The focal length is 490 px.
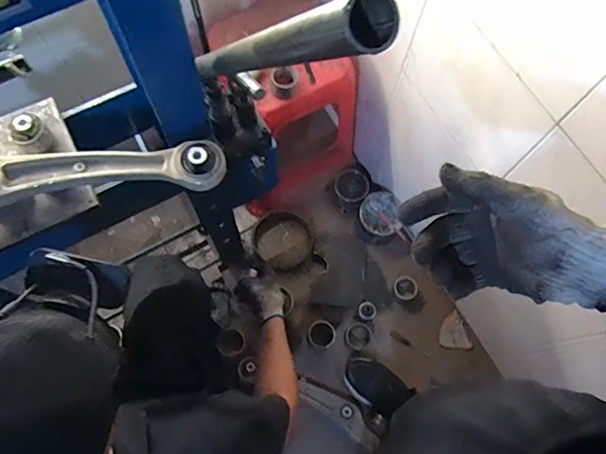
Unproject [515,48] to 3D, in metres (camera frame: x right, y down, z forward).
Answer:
(0.313, -0.263, 0.717)

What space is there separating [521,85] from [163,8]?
1.748ft

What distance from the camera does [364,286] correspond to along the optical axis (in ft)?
4.351

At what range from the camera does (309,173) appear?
4.441 ft

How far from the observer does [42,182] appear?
604mm

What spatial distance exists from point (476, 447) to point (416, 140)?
2.546 ft

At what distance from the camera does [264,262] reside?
131.6cm

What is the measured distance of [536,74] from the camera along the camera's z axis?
0.708 m

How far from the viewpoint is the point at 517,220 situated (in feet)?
1.160

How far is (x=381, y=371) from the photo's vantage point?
1224 millimetres

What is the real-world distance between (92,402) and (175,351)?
58.4cm

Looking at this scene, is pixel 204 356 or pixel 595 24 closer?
pixel 595 24

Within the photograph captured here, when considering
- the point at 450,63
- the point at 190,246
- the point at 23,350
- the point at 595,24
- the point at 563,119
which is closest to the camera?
the point at 23,350

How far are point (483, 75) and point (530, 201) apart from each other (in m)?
0.522

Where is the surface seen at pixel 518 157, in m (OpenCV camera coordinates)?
(0.355, -0.115, 0.802)

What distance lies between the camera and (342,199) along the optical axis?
1354mm

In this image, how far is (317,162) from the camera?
135.6 cm

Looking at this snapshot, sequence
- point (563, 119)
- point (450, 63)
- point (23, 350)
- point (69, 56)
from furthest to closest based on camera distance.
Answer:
point (69, 56), point (450, 63), point (563, 119), point (23, 350)

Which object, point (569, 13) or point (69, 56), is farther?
point (69, 56)

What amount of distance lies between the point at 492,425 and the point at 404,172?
83.5 centimetres

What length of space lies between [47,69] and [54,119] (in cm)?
38.7

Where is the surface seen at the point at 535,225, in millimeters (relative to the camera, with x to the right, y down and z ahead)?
(166, -1, 348)

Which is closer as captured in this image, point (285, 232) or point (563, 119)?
point (563, 119)
